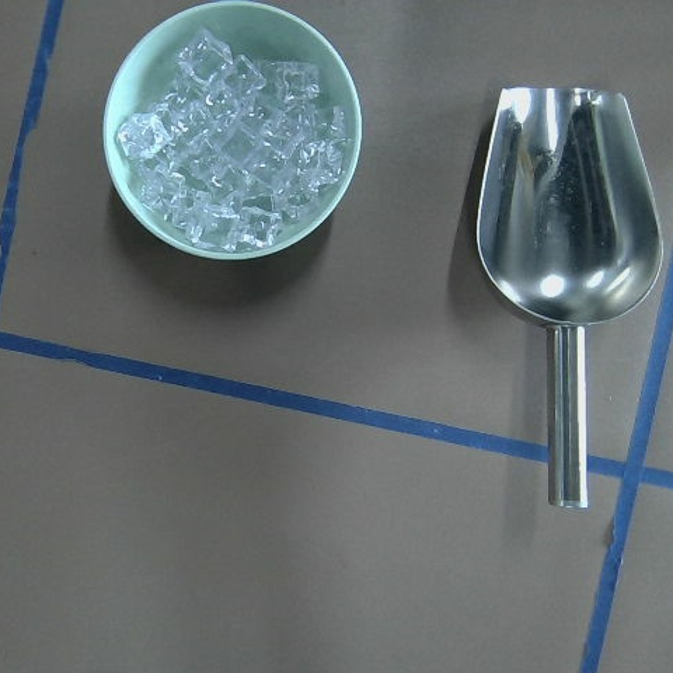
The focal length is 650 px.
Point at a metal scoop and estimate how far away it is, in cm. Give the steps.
Location: (568, 237)
Opposite edges: (569, 89), (569, 506)
Size in the image = 506 - 89 = 417 px
True size ≈ 23.5 cm
Distance = focal length · true size / size in the image = 650 · 23.5 / 417 = 36.6 cm
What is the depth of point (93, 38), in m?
0.399
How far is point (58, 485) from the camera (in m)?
0.401
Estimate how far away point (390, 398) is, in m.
0.392
